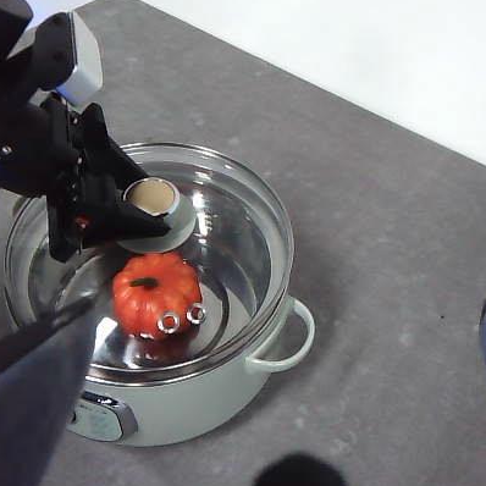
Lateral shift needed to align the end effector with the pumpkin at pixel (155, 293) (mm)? 117 mm to the left or so.
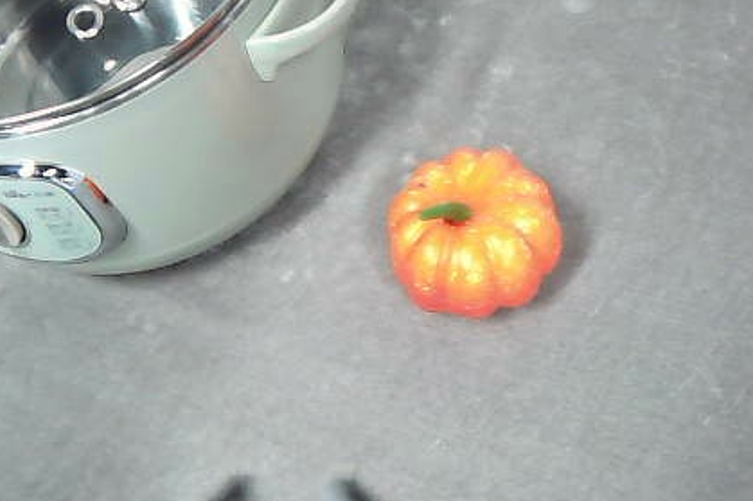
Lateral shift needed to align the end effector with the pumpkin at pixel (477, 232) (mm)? 84 mm to the right or so.
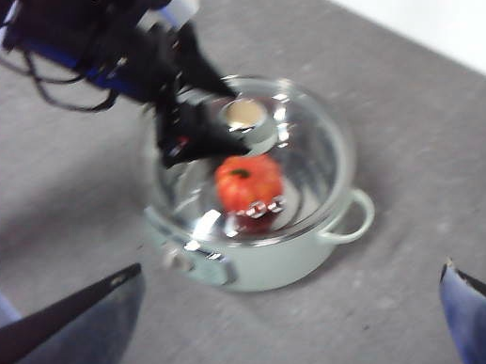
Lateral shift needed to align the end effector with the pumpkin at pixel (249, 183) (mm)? 50 mm to the left or so.
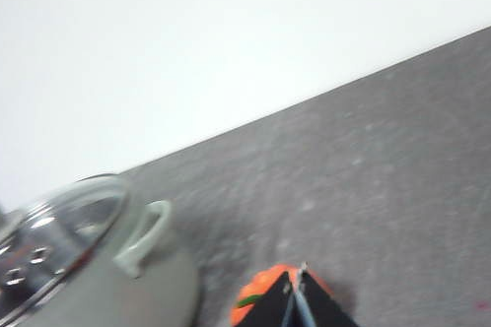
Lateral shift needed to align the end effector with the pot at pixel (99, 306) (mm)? 146 mm to the left or so.
